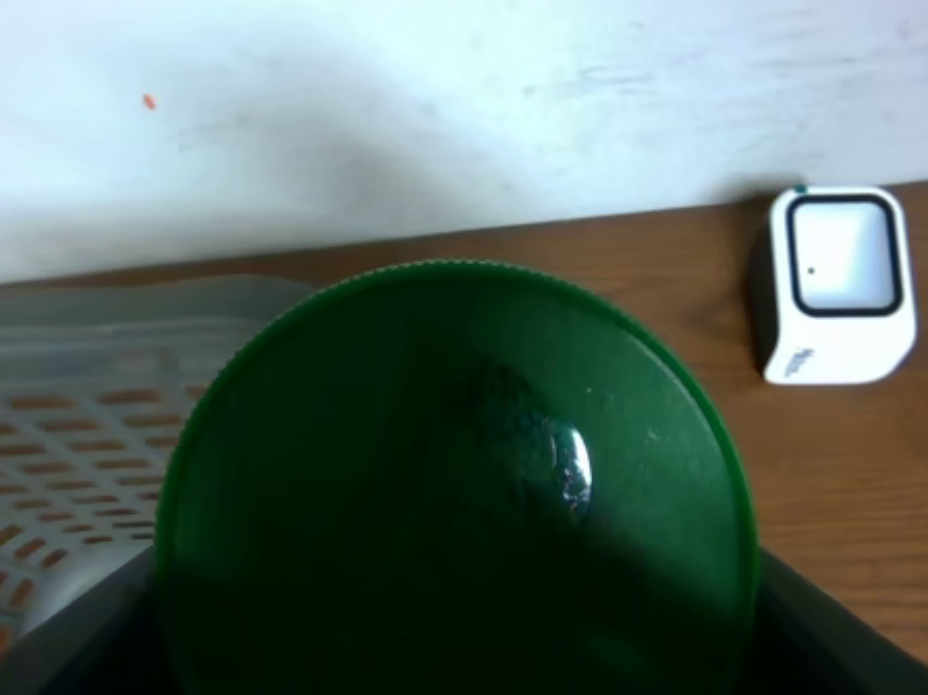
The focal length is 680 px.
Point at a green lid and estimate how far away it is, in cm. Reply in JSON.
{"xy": [455, 511], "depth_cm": 7.4}
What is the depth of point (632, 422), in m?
0.074
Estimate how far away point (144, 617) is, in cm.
7.2
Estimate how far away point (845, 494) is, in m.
0.472
